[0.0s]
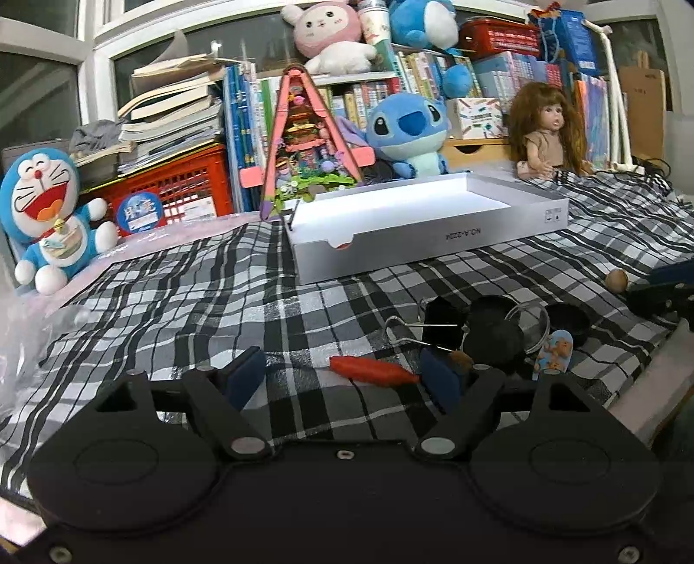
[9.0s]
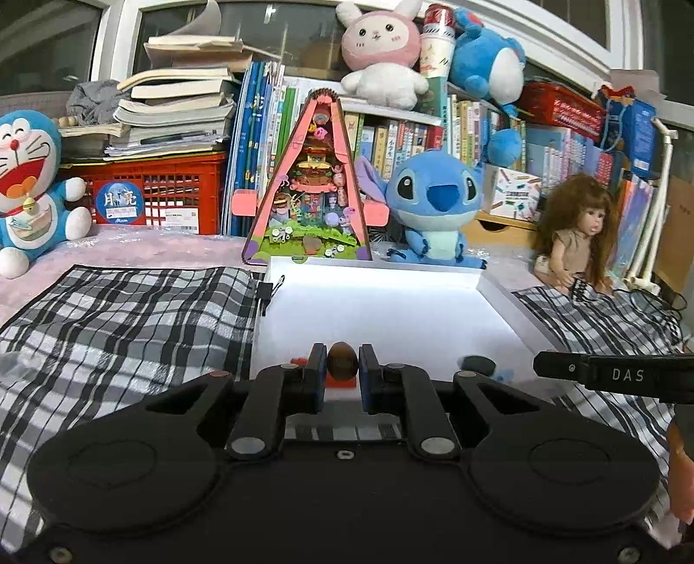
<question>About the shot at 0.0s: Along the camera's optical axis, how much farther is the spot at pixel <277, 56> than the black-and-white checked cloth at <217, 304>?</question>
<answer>0.493 meters</answer>
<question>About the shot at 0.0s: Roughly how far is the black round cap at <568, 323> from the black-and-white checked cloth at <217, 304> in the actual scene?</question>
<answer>0.253 meters</answer>
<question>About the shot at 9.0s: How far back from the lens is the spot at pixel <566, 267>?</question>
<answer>0.524 meters</answer>
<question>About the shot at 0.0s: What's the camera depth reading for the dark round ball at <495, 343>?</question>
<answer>0.147 meters</answer>
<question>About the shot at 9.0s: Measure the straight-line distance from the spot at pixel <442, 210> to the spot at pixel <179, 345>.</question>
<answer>0.369 meters</answer>
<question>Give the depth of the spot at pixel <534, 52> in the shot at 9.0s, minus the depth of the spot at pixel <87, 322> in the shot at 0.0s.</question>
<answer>0.343 meters</answer>
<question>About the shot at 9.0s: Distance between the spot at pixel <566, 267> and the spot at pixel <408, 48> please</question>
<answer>0.525 meters</answer>
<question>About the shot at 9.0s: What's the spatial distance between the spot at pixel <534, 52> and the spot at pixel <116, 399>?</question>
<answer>1.026 meters</answer>
